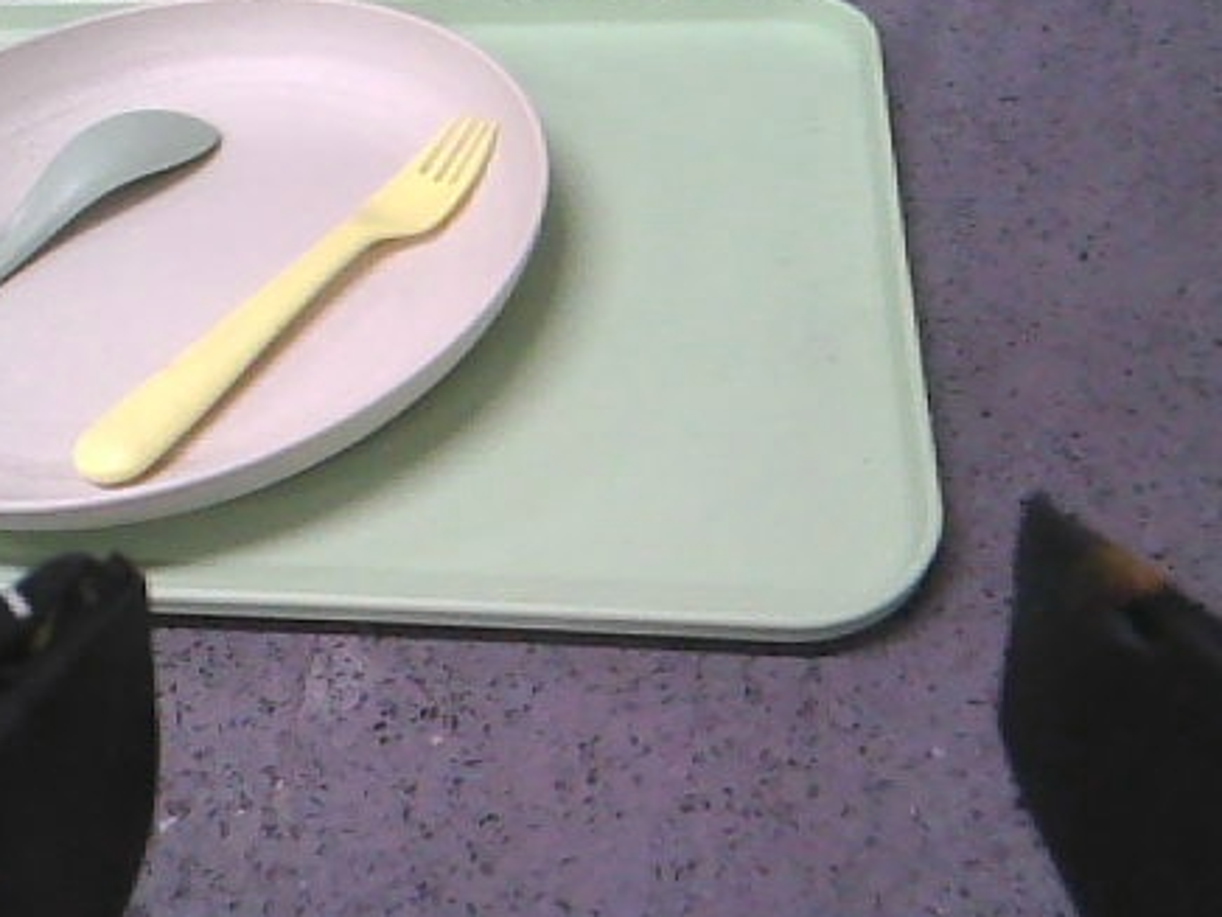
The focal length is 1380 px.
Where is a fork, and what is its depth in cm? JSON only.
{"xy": [141, 430], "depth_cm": 35.0}
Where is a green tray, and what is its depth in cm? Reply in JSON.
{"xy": [676, 444], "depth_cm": 34.3}
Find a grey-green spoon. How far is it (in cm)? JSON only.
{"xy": [135, 144], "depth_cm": 43.7}
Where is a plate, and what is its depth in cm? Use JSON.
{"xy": [320, 88], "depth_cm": 46.5}
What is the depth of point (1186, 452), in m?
0.331
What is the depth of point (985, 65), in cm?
46.3
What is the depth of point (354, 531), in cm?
33.1
